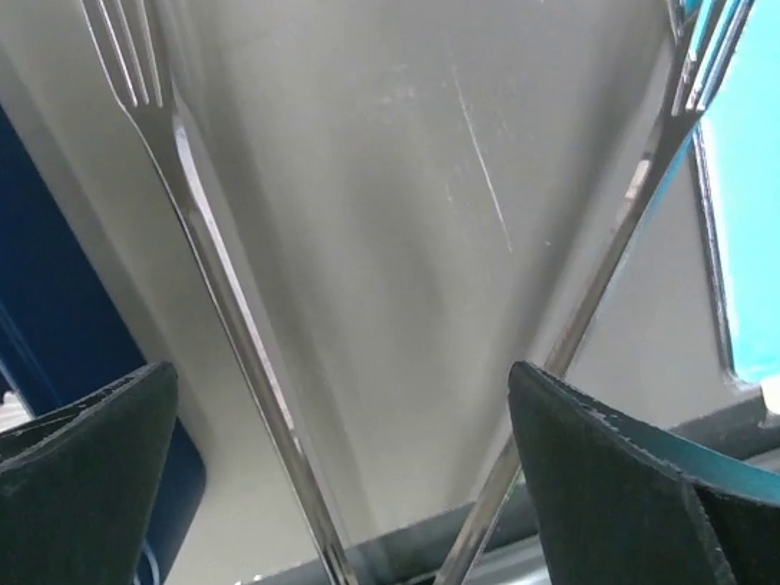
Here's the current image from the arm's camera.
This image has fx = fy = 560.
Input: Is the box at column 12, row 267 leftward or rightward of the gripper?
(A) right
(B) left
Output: (B)
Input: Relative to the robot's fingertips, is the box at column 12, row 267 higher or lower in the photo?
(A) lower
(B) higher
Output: (B)
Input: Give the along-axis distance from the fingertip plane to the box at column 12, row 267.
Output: 2.2 cm
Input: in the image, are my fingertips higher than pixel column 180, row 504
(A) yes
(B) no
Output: (A)
